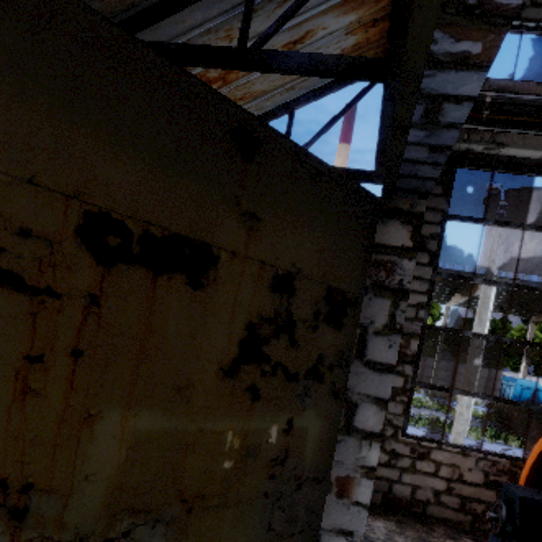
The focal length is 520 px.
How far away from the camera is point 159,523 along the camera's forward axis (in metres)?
2.36

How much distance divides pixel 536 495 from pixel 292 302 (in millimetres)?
4637

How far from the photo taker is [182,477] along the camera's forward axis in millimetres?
2462

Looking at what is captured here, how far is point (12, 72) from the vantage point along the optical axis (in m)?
1.81

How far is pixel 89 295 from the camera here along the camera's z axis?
6.72 ft

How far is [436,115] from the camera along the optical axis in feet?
8.10

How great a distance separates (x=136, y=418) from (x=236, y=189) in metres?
1.20

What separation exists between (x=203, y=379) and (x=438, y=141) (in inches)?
64.9

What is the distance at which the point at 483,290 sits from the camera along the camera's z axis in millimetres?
17951

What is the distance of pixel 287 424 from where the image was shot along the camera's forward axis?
10.1 feet

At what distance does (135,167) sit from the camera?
2195 millimetres

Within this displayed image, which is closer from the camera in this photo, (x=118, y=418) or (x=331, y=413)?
(x=118, y=418)

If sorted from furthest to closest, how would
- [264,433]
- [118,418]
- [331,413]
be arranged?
[331,413], [264,433], [118,418]

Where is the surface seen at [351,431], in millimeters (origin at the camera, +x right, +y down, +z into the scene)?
(554, 1125, 3531)

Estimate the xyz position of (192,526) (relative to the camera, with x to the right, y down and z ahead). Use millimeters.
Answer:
(-405, 1321, 2527)

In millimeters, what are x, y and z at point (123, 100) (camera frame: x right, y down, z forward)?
(-581, -648, 2145)

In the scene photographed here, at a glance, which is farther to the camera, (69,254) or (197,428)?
(197,428)

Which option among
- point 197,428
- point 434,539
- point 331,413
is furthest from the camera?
point 434,539

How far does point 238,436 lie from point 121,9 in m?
2.18

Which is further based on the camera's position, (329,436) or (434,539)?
(434,539)

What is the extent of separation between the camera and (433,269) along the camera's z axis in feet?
32.2

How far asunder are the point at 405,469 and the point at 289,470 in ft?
23.0

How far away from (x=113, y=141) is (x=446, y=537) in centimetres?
854
